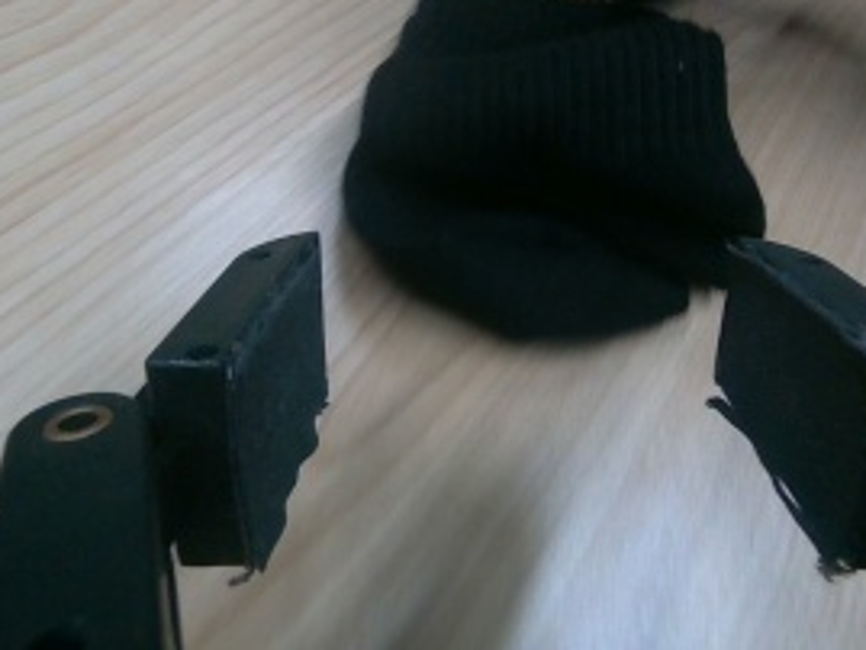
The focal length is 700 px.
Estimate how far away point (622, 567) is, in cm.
12.3
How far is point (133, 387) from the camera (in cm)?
12.1
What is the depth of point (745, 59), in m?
0.23
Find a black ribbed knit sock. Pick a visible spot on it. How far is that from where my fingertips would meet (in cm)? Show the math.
Where the fingertips would meet: at (520, 310), depth ~ 11.4 cm
Black ribbed knit sock: at (552, 191), depth ~ 14.9 cm
Forward = object depth - fingertip depth = 14.9 - 11.4 = 3.5 cm
Right of the fingertips ~ 1.0 cm
Down from the fingertips ~ -2.3 cm
Distance = sqrt(forward**2 + right**2 + down**2) = sqrt(3.5**2 + 1.0**2 + (-2.3)**2) = 4.3 cm
